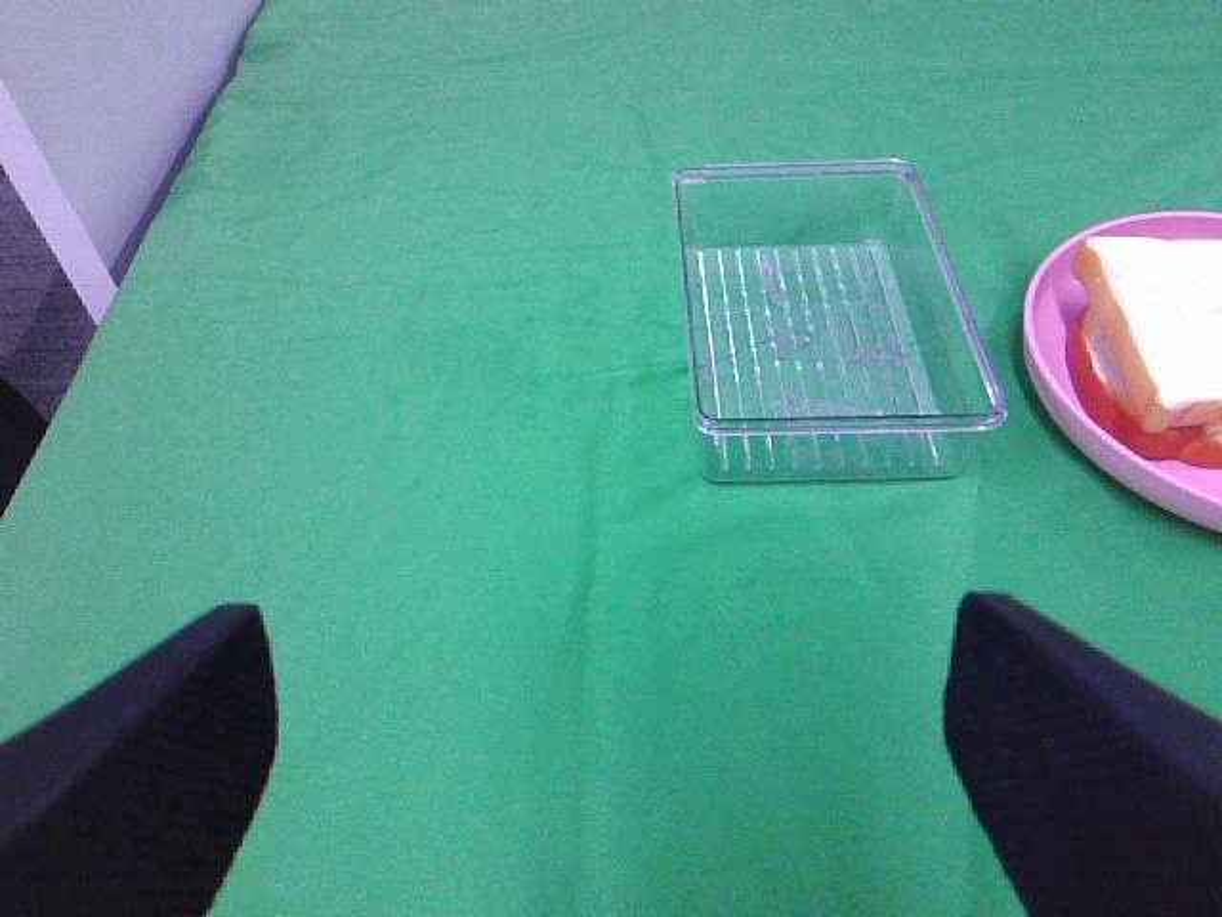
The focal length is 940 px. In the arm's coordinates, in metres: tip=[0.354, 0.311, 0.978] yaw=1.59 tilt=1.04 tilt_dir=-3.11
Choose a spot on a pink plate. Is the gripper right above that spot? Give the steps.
Pink plate: at (1180, 488)
Spot straight below the gripper: below the image
Error right in the image ~ 0.242 m
Error up in the image ~ 0.177 m
Image right, in the arm's axes = (cos(yaw), sin(yaw)) = (cos(1.59), sin(1.59)) = (-0.019, 1.000)
Image up, in the arm's axes = (-sin(yaw), cos(yaw)) = (-1.000, -0.019)
Move = error right * image right + error up * image up = 0.242 * (-0.019, 1.000) + 0.177 * (-1.000, -0.019) = (-0.182, 0.239) m
Goal = tip + move = (0.354, 0.311) + (-0.182, 0.239) = (0.172, 0.550) m
Distance to move = sqrt((-0.182)**2 + 0.239**2) = 0.300 m
Lined up (within 0.02 m)? 0.300 >= 0.02, so no
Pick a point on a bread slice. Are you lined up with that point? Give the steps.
Bread slice: at (1152, 287)
Spot straight below the gripper: below the image
Error right in the image ~ 0.264 m
Error up in the image ~ 0.286 m
Image right, in the arm's axes = (cos(yaw), sin(yaw)) = (cos(1.59), sin(1.59)) = (-0.019, 1.000)
Image up, in the arm's axes = (-sin(yaw), cos(yaw)) = (-1.000, -0.019)
Move = error right * image right + error up * image up = 0.264 * (-0.019, 1.000) + 0.286 * (-1.000, -0.019) = (-0.291, 0.259) m
Goal = tip + move = (0.354, 0.311) + (-0.291, 0.259) = (0.063, 0.570) m
Distance to move = sqrt((-0.291)**2 + 0.259**2) = 0.390 m
Lined up (within 0.02 m)? 0.390 >= 0.02, so no
